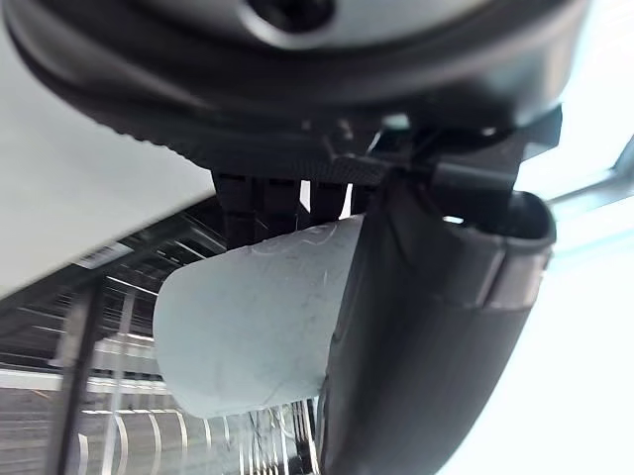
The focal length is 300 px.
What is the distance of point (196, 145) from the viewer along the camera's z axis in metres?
0.063

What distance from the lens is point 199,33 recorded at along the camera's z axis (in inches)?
1.76

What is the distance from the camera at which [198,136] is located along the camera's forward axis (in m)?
0.058

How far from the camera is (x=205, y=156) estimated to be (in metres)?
0.074

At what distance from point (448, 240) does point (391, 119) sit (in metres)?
0.024

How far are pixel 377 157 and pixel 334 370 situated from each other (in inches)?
2.00

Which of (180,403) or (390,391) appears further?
(180,403)

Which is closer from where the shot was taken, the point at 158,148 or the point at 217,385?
the point at 217,385

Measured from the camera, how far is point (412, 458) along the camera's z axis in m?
0.060

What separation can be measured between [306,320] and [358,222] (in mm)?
37

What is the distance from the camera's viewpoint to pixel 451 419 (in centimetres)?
5.5

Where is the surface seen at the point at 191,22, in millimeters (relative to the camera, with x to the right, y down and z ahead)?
(-20, -33, 44)

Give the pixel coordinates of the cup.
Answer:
(256, 325)

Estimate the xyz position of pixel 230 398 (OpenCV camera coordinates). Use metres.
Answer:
(-0.031, 0.047, 0.094)

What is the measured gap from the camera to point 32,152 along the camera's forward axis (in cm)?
17.9

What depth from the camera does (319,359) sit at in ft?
0.294

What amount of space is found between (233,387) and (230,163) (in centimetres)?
6.8

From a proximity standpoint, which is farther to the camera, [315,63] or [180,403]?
[180,403]
